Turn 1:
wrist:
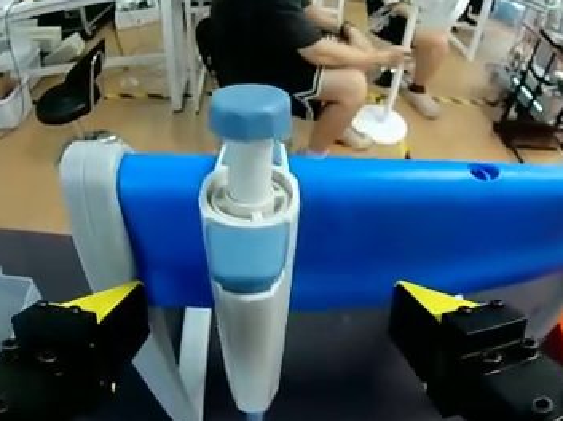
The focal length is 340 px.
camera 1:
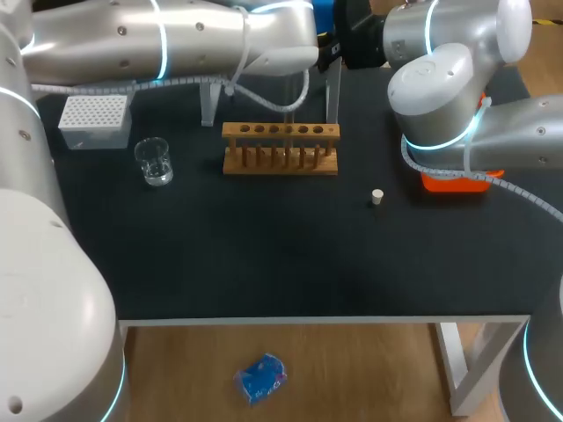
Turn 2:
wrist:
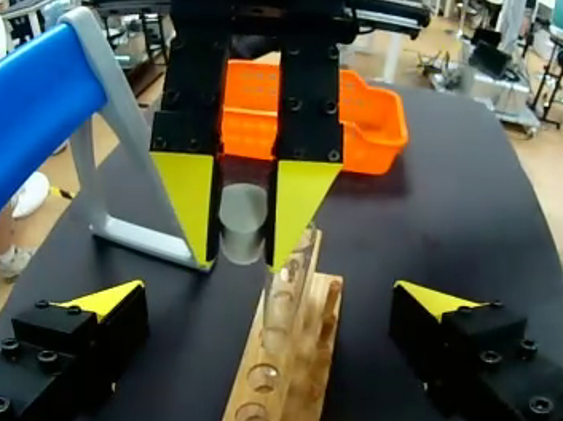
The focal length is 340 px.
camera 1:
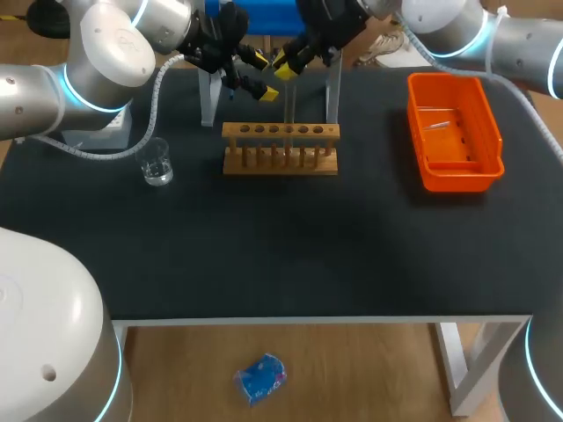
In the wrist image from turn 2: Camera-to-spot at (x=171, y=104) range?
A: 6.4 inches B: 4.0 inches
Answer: B
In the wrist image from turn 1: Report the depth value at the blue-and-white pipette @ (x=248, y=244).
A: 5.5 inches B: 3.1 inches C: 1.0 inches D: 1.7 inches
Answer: B
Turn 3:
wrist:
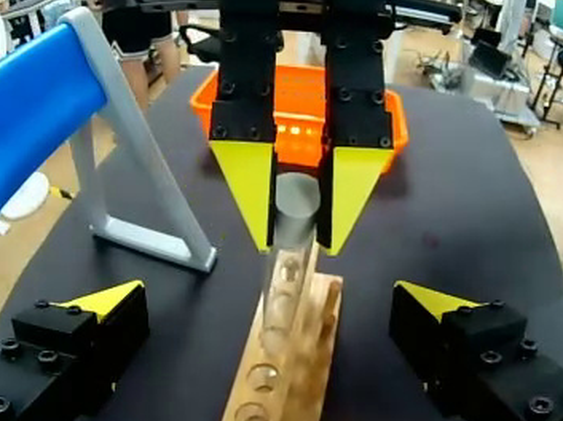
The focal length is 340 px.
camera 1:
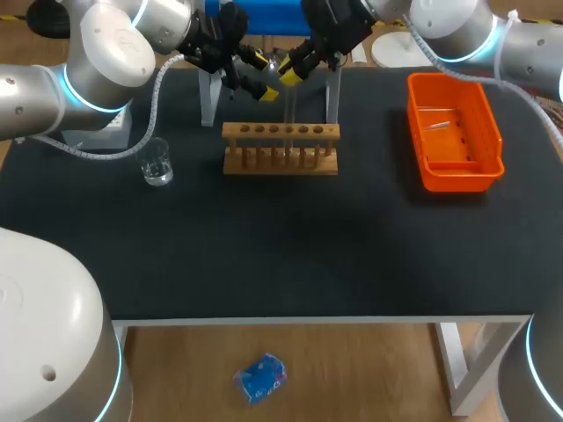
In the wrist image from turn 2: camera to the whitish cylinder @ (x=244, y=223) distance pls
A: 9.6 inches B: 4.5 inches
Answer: B
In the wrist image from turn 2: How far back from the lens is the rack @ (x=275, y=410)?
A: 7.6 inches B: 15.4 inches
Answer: A
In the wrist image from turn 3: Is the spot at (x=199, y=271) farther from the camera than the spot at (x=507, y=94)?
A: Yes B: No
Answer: B
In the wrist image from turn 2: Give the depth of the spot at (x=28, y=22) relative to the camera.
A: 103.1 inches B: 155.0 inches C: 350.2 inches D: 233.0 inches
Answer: A
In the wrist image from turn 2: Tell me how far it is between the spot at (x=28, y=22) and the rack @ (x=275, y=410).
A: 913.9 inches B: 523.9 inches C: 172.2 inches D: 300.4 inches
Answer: C
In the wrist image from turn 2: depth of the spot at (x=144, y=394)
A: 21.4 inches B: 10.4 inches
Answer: B
